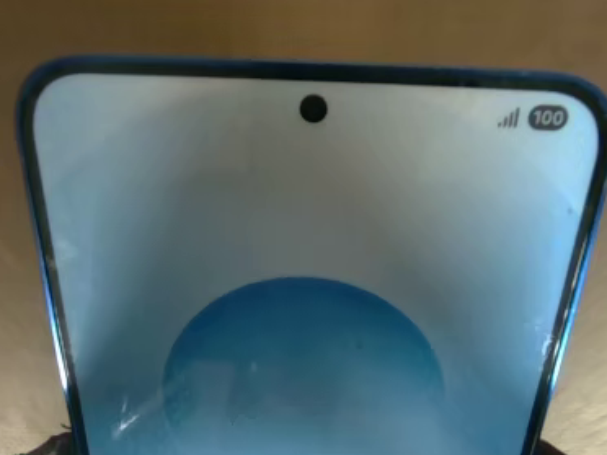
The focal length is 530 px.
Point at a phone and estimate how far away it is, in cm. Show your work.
Pixel: (315, 222)
Opposite edges: (50, 311), (570, 324)
Size in the image = √((570 − 50)² + (324 − 311)²) = 520 px
Real size ≈ 7.5 cm
Distance from the camera = focal length × real size ÷ size in the image = 530 × 7.5 ÷ 520 = 7.6 cm
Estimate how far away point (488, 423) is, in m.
0.08
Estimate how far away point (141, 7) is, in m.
0.13
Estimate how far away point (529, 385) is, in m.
0.08
